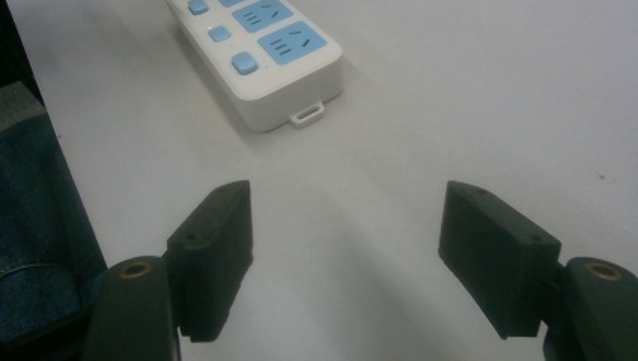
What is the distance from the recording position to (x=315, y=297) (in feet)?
0.487

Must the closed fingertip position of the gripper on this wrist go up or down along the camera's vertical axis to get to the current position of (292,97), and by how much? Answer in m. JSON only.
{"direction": "up", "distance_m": 0.055}

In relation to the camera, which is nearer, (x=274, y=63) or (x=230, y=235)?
(x=230, y=235)

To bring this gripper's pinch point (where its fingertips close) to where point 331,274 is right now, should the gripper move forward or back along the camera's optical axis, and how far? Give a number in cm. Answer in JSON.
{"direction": "forward", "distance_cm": 4.1}

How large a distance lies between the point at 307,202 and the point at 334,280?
44 millimetres

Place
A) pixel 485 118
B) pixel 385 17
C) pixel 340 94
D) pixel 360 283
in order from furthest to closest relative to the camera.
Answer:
pixel 385 17 > pixel 340 94 > pixel 485 118 > pixel 360 283

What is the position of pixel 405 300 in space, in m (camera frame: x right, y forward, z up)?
(0.038, 0.144, -0.053)

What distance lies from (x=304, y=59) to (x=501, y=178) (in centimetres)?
12.8

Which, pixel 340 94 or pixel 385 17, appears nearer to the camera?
pixel 340 94

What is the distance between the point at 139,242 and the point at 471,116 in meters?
0.201

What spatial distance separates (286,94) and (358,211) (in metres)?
0.079

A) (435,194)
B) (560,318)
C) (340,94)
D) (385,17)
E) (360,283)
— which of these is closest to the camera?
(560,318)

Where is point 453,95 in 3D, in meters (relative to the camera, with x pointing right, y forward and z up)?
(0.085, 0.205, 0.053)

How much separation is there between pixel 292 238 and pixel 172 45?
20.3cm

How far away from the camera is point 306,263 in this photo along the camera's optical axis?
15.7 cm

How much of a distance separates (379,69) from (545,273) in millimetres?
184

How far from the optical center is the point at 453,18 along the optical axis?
24.7 cm

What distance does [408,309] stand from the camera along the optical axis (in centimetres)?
14.2

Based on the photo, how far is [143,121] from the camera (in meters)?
0.222

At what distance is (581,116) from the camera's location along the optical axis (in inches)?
7.36

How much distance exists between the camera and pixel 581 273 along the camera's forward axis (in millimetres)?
63

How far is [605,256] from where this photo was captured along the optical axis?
0.145 meters

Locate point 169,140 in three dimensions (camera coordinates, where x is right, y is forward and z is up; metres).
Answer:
(-0.096, 0.210, 0.025)

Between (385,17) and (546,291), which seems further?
(385,17)

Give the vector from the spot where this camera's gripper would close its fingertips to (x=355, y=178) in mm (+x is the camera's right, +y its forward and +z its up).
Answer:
(12, 68, 8)

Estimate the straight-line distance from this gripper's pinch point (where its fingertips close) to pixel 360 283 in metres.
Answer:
0.056

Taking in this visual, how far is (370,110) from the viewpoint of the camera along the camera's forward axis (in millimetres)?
205
